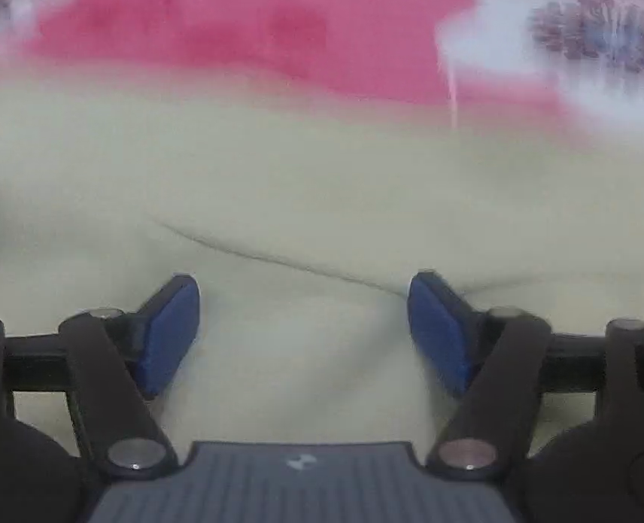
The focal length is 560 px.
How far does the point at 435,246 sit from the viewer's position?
0.157 metres

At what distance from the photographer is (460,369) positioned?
0.099 meters

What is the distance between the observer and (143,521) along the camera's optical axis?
5.0 centimetres

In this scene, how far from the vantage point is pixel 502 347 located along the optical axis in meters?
0.086

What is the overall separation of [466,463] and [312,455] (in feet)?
0.057

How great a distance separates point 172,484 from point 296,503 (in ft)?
0.044

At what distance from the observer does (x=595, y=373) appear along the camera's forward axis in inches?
3.41

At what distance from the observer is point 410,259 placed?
0.153 m

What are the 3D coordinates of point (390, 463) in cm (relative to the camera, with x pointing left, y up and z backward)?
(-0.8, -2.3, -6.1)

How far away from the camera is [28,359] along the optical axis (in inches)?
3.27

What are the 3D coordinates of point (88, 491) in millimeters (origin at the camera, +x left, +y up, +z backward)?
(25, -26, -54)

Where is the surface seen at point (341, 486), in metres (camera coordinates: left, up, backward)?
(-0.002, -0.024, -0.057)

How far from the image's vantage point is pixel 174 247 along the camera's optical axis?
0.522 feet

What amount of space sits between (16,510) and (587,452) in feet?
0.203

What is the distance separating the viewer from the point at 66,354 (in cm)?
8.3
